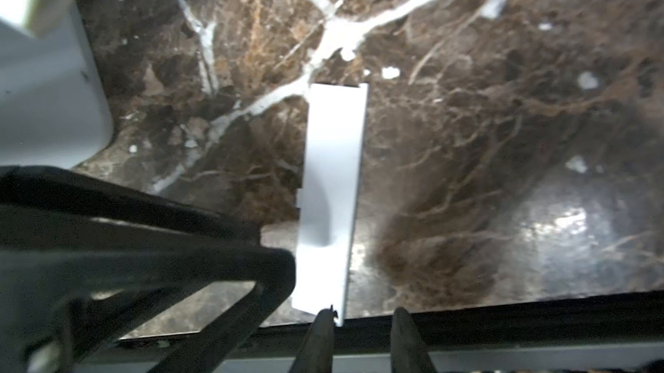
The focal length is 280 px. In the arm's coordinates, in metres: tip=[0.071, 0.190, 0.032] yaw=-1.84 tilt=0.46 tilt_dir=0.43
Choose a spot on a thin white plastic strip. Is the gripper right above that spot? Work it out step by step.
Thin white plastic strip: at (337, 104)
Spot straight below the gripper: (383, 272)
Error right in the picture ~ -0.020 m
Error up in the picture ~ 0.066 m
Picture right, in the arm's axes = (cos(yaw), sin(yaw)) = (cos(-1.84), sin(-1.84)) = (-0.266, -0.964)
Picture up, in the arm's axes = (-sin(yaw), cos(yaw)) = (0.964, -0.266)
Move = error right * picture right + error up * picture up = -0.020 * (-0.266, -0.964) + 0.066 * (0.964, -0.266) = (0.069, 0.002) m
New position = tip + move = (0.071, 0.190) + (0.069, 0.002) = (0.140, 0.192) m
Distance to move = sqrt(0.069**2 + 0.002**2) = 0.069 m
Lined up (within 0.02 m)? 0.069 >= 0.02, so no
